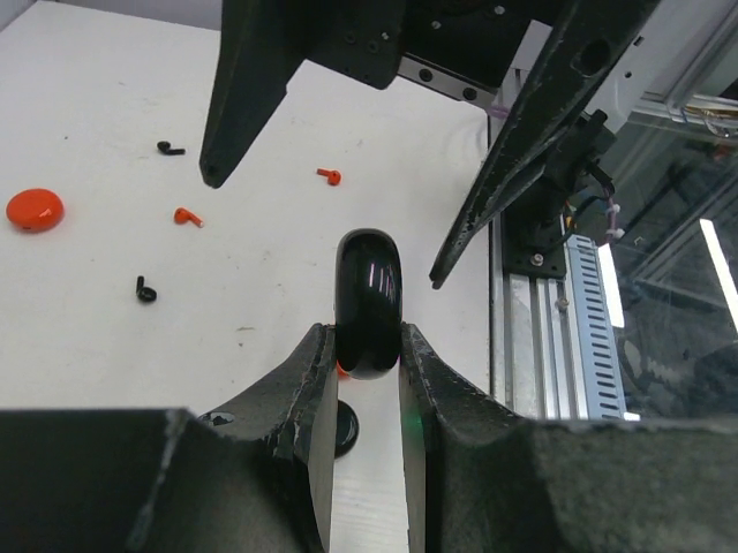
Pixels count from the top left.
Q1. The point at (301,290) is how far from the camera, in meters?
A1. 0.452 meters

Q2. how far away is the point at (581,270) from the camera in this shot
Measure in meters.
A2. 0.508 meters

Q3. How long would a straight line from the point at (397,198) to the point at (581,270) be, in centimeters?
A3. 22.5 centimeters

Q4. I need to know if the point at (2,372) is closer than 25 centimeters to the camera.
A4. no

